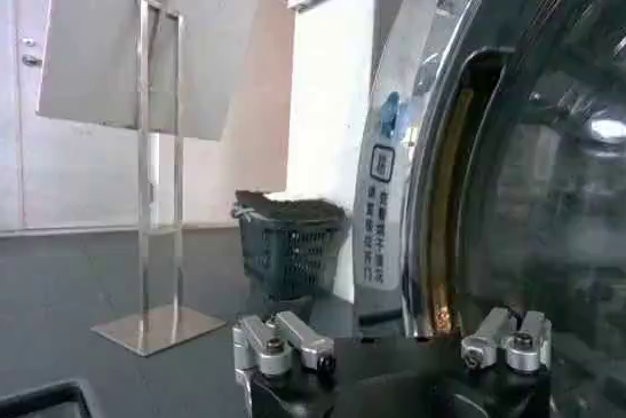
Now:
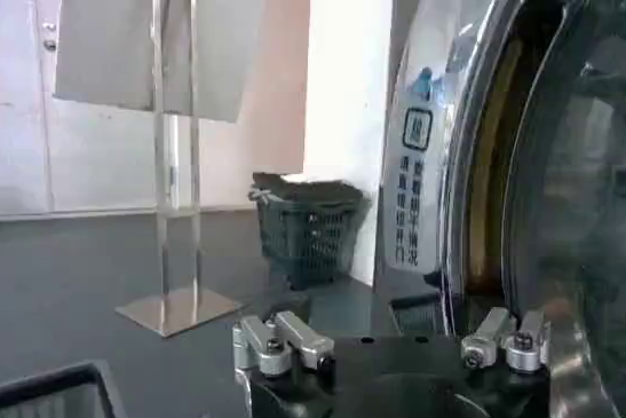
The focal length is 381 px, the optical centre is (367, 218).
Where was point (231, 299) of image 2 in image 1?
[212, 317]
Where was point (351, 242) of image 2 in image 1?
[334, 259]
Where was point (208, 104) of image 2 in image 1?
[193, 124]
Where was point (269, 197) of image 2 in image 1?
[252, 215]
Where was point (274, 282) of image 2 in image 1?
[255, 300]
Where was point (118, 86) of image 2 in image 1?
[103, 105]
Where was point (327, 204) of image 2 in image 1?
[310, 222]
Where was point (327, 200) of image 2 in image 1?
[310, 219]
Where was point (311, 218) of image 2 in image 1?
[294, 235]
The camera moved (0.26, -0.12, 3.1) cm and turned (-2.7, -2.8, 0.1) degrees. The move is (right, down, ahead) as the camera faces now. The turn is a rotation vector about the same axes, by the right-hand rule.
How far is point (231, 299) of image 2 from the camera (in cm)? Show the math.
Match in image 1: (212, 317)
Lens distortion: small
With the camera's turn undone = (212, 317) rotated by (2.7, 2.8, -0.1) degrees = (235, 297)
Parallax in x = 235 - 231 = 4 px, too small to triangulate
Estimated depth: about 141.8 cm
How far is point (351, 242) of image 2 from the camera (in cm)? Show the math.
Match in image 1: (334, 259)
Lens distortion: small
With the camera's turn undone = (334, 259) rotated by (2.7, 2.8, -0.1) degrees = (353, 241)
Parallax in x = 353 - 351 = 2 px, too small to triangulate
Estimated depth: about 167.0 cm
